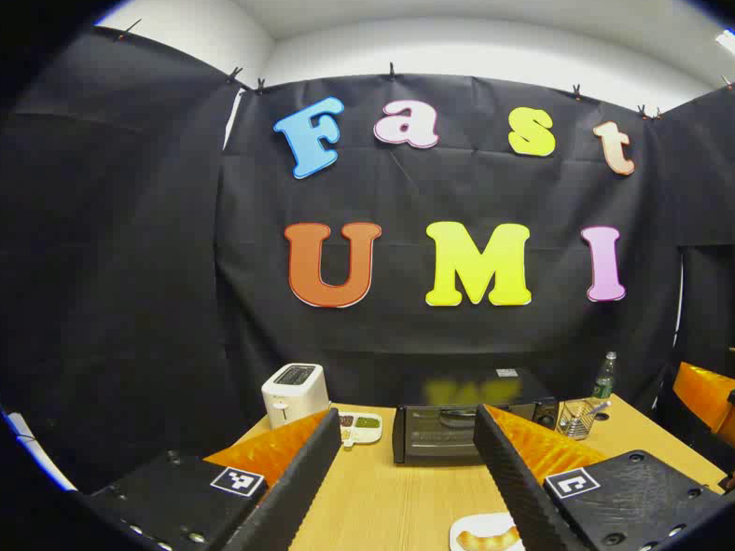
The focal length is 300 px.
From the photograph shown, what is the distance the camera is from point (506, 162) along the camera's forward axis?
0.847 metres

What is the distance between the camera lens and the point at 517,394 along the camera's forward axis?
1.550 feet

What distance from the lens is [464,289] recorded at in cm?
87.5

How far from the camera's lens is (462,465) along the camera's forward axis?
1.562ft

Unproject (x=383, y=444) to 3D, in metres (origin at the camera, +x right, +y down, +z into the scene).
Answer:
(0.022, 0.451, 0.600)

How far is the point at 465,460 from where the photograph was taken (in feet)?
1.532

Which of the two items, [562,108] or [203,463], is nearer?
[203,463]

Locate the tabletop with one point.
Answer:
(391, 510)

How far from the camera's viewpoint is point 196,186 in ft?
2.667

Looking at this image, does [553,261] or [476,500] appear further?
[553,261]

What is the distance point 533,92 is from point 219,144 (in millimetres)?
1167

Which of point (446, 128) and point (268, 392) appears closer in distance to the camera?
point (268, 392)

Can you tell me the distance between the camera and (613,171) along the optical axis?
27.48 inches

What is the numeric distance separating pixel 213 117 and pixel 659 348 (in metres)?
1.827

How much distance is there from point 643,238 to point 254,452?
113.1 cm

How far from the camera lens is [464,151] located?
34.80 inches

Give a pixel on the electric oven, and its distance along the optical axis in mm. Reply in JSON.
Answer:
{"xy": [465, 426], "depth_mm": 462}

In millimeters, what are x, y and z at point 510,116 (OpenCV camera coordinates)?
(480, -660, 832)

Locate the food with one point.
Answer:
(486, 540)

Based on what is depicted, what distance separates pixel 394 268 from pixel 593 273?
0.648 metres
